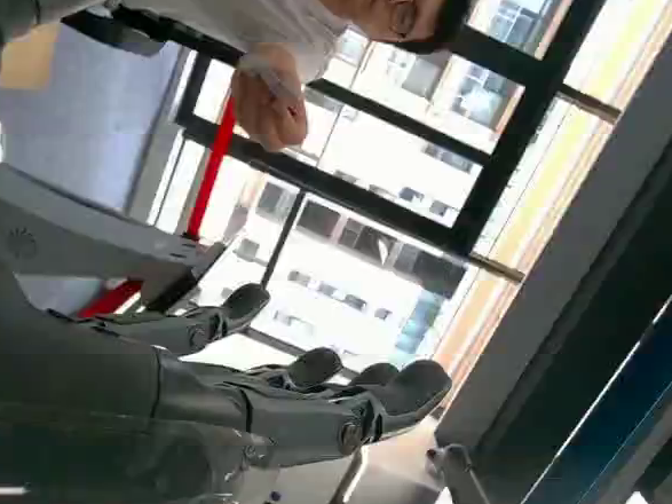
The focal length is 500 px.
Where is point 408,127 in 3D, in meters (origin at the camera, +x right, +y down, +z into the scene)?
(0.519, -0.904, 3.618)

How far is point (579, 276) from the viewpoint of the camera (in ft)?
10.707

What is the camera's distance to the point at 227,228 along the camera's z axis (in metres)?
4.071

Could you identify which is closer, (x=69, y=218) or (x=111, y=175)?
(x=69, y=218)

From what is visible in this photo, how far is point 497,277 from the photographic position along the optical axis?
3979mm

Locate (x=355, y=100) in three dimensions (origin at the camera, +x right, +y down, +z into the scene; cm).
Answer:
(13.7, -110.1, 359.0)

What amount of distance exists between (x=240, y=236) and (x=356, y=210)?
100.9 centimetres

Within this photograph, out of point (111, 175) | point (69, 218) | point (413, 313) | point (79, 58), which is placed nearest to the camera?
point (69, 218)

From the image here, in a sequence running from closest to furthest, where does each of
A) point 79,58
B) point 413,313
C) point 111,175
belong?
point 79,58
point 111,175
point 413,313

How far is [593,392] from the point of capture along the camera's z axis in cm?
340.9

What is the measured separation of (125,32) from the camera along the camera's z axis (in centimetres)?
105.1

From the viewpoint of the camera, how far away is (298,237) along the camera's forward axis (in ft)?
13.130

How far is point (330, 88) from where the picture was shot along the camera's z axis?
358.5 centimetres

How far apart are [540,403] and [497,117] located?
2.024 metres

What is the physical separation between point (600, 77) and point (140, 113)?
307.3 centimetres

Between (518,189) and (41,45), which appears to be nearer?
(41,45)

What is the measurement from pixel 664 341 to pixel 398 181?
90.57 inches

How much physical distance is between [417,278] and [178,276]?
2.924 metres

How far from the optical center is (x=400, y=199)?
3808 mm

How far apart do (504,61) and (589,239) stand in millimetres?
1305

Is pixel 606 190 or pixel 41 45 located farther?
pixel 606 190

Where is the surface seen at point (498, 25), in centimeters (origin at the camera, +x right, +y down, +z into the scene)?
(107.8, -150.8, 331.5)

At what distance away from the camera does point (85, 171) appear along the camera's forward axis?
265.1 cm
